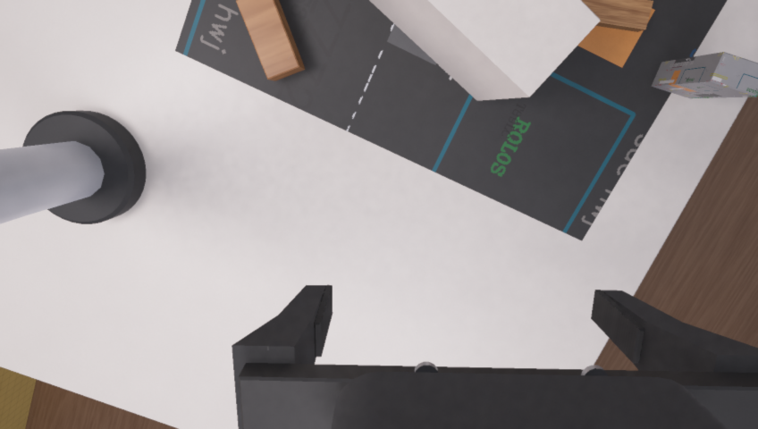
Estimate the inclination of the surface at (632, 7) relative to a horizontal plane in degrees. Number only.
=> 0
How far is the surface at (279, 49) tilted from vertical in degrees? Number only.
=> 90
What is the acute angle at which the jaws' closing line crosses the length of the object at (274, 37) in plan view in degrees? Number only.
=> 69
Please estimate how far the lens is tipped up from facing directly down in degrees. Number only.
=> 14
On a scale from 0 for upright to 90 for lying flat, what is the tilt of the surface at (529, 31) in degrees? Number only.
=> 90
